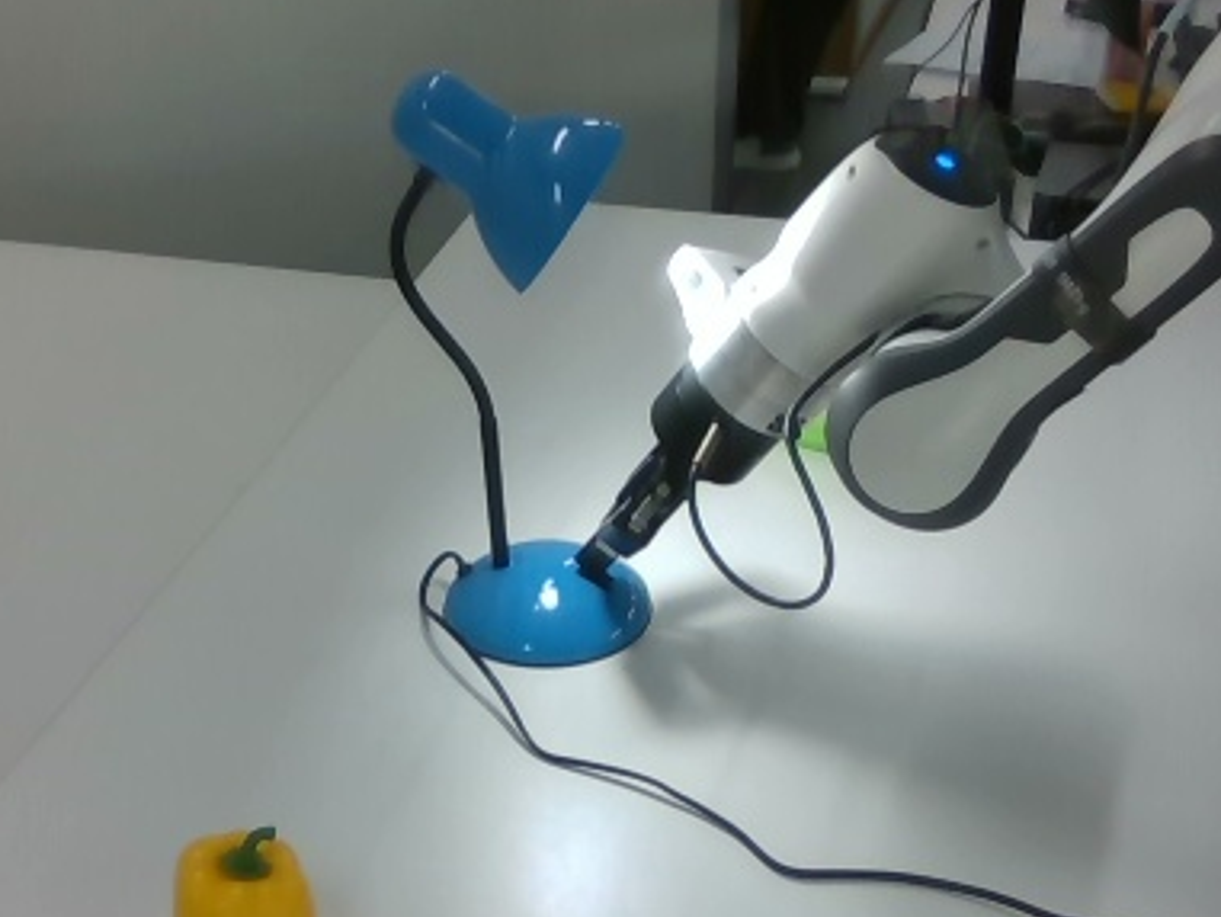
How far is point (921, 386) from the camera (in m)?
0.996
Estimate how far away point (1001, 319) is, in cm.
97.0
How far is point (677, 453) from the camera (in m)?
1.177
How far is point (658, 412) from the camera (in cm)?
118.4
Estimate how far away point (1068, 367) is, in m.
0.967
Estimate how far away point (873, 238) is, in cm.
104.4
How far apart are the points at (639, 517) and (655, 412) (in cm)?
6.5
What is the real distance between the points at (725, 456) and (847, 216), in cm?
17.2
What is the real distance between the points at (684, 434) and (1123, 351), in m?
0.286
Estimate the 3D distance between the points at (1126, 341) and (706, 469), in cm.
28.8
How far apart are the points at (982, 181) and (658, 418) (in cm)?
23.4
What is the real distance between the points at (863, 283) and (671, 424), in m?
0.158
